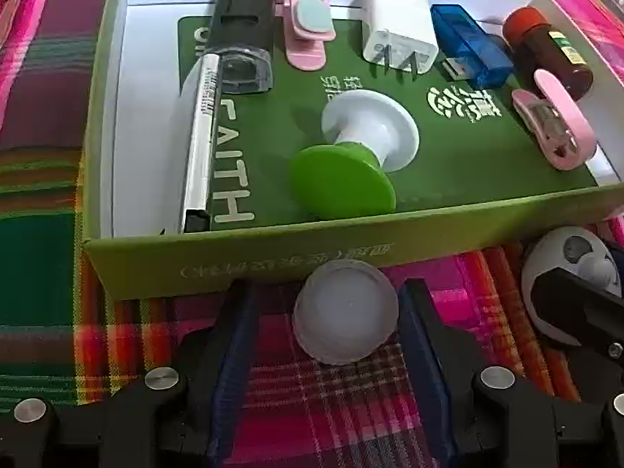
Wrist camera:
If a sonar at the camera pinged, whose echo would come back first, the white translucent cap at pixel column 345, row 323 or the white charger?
The white translucent cap.
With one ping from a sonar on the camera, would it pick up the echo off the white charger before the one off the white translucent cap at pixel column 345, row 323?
No.
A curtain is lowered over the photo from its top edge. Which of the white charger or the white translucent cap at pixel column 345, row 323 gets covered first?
The white charger.
